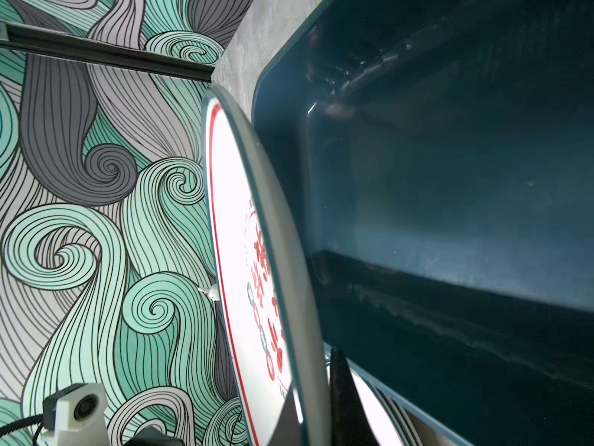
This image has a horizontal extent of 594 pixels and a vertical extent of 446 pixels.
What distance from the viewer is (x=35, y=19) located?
50.6cm

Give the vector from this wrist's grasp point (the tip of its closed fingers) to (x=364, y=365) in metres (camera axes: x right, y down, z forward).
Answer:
(0.043, 0.050, 0.089)

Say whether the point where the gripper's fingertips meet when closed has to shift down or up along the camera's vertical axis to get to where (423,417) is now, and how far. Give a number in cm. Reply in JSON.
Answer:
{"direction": "down", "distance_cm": 5.6}

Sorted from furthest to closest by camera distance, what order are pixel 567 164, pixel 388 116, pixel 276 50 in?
pixel 276 50, pixel 388 116, pixel 567 164

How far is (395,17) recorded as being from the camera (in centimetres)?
16.8

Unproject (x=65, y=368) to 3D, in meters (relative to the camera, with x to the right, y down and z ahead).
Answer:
(-0.485, 0.288, 0.586)

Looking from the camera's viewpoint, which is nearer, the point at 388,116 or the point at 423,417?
the point at 423,417

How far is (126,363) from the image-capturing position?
64.3 cm

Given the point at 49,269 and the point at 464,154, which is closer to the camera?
the point at 464,154

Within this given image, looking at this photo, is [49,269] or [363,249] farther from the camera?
[49,269]

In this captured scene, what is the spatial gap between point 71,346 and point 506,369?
2.523 feet

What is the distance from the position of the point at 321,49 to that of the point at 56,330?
0.721 m

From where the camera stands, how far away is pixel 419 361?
173 millimetres

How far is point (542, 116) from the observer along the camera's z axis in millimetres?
125

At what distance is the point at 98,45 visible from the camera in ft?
1.864

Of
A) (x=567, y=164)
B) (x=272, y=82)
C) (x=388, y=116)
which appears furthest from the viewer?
(x=272, y=82)

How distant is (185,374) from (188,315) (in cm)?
14.7

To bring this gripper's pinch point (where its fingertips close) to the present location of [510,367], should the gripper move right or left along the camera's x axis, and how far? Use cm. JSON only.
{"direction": "right", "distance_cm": 12.6}

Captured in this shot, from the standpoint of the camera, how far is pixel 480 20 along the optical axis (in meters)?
0.144

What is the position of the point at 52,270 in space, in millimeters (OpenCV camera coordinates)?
(-497, 91, 568)

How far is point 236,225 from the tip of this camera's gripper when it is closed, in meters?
0.114

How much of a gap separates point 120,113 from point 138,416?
2.226ft

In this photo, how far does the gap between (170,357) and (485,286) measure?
0.750 metres

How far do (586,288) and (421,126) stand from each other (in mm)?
135

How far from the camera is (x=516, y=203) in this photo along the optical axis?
14.1 cm

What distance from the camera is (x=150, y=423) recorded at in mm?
672

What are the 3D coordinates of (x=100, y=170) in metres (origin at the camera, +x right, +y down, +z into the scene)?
(-0.429, -0.110, 0.599)
